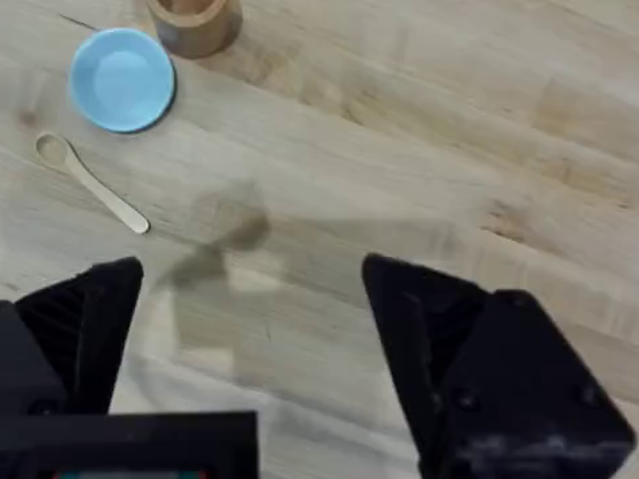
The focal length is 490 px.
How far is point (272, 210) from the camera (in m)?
0.39
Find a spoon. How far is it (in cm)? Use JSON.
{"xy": [91, 183], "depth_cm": 38.0}
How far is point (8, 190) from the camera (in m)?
0.38
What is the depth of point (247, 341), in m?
0.39
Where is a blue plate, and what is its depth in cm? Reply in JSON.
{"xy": [123, 78], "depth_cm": 38.1}
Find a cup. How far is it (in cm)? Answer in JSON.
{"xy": [195, 23], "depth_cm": 32.8}
